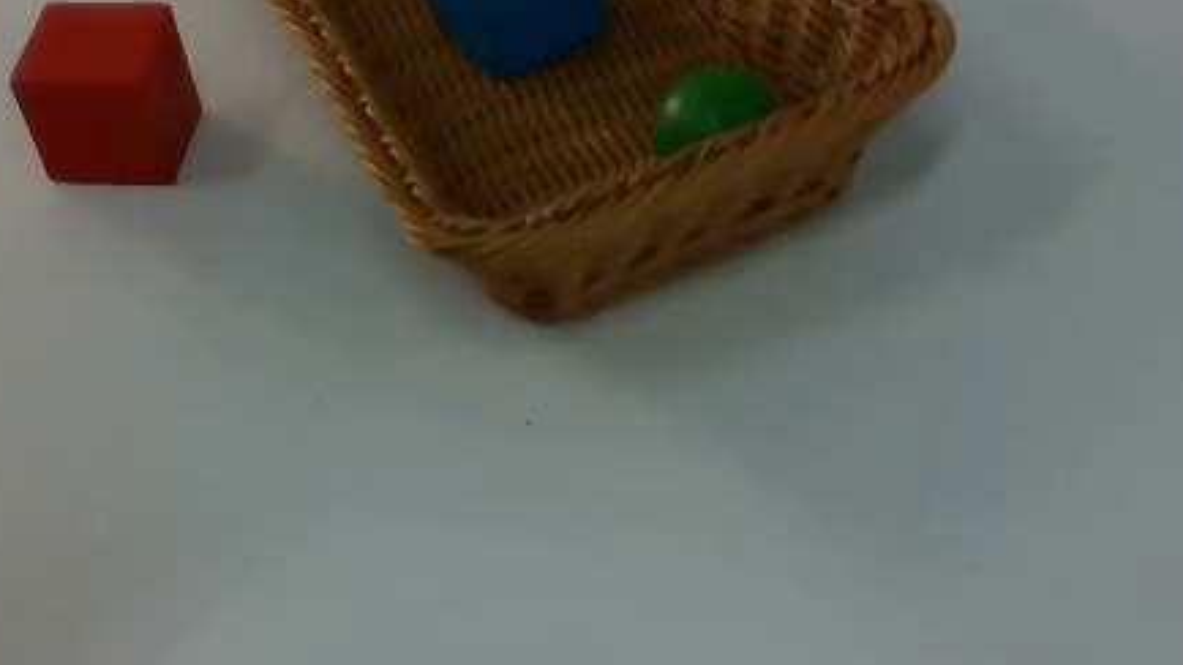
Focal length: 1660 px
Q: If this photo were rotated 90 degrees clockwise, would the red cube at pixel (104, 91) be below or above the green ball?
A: above
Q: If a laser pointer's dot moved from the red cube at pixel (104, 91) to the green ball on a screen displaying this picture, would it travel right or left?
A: right
